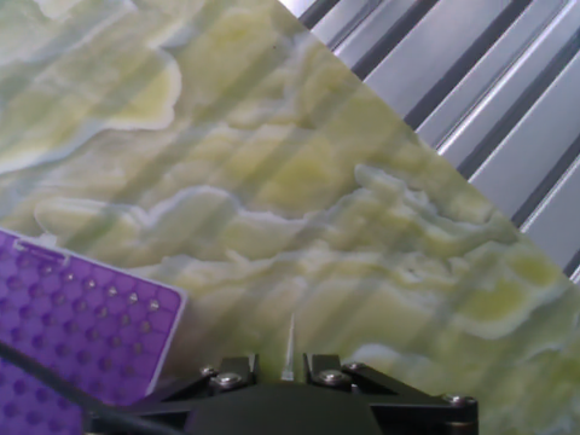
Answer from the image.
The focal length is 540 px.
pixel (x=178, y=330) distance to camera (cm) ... 26.7
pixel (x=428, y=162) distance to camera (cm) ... 29.8
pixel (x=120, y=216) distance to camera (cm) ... 27.0
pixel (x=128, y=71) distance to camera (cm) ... 28.1
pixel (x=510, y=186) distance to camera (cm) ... 30.4
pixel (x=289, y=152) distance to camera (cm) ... 28.7
